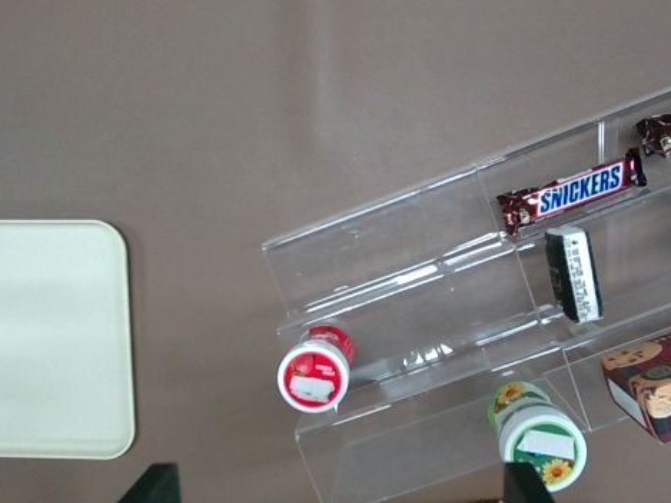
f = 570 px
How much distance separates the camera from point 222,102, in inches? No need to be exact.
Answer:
23 inches
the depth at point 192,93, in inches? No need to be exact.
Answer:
23 inches
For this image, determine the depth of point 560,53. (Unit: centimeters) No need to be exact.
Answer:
54 centimeters
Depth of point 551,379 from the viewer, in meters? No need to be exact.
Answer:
0.43 meters
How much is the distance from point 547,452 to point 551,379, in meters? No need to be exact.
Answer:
0.10 meters
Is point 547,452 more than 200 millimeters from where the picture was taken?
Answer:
yes
